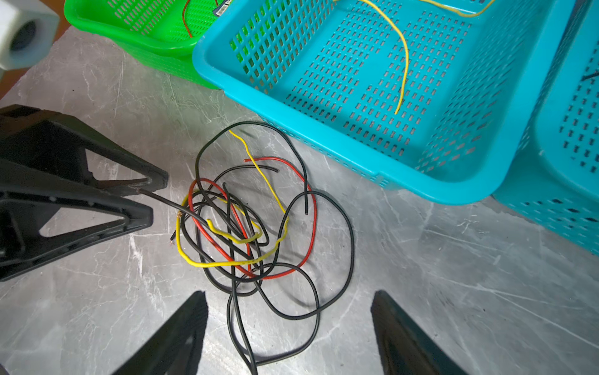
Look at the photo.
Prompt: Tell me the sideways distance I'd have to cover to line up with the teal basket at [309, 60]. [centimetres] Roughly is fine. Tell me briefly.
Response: Measured left/right from the fingertips, the teal basket at [309, 60] sits 2 cm right.

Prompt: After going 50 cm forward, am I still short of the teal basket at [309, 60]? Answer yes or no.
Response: no

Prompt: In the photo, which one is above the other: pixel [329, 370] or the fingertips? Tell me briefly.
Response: In the photo, the fingertips are above pixel [329, 370].

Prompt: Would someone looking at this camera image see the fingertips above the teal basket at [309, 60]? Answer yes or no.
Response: No.

